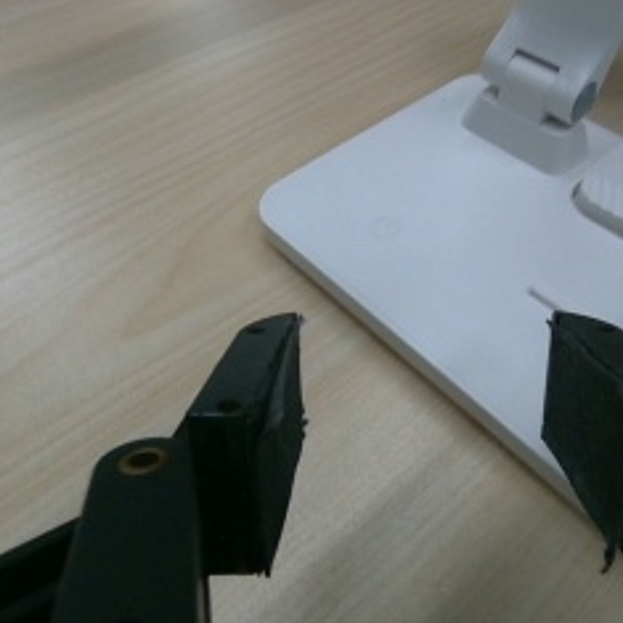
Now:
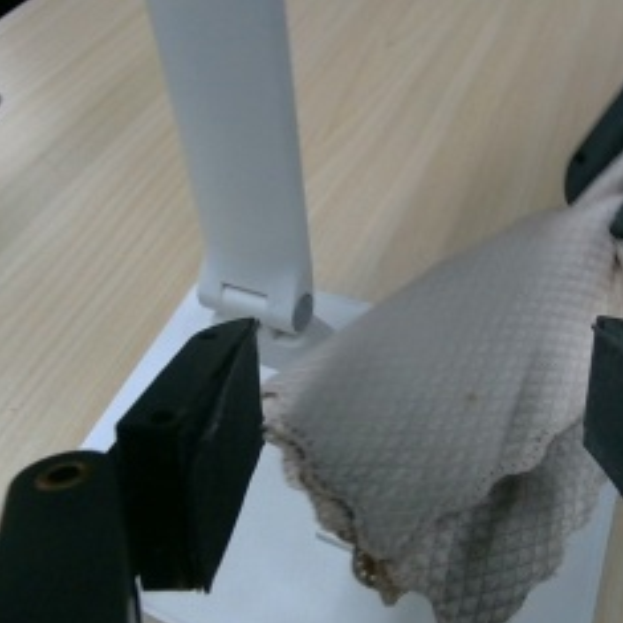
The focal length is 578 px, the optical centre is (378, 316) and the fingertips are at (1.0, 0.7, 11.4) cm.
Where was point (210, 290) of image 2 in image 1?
[501, 52]
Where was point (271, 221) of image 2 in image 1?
out of view
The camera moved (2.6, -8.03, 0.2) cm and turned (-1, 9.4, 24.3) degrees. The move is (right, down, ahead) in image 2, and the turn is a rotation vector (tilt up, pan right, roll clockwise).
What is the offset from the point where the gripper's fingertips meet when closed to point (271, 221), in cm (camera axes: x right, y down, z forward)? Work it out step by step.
Match in image 1: out of view, so can't triangulate
Estimated depth ≈ 17.3 cm
Right of the camera = (x - centre x) * depth / focal length = (271 - 378) * 17.3 / 578 = -3.2 cm
Down from the camera = (y - centre y) * depth / focal length = (221 - 316) * 17.3 / 578 = -2.8 cm
From the fingertips = (right, down, depth) - fingertips = (-3.2, -2.8, 17.3) - (1.0, 0.7, 11.4) = (-4.2, -3.5, 5.9) cm
Would closing now pinch that exact spot? no
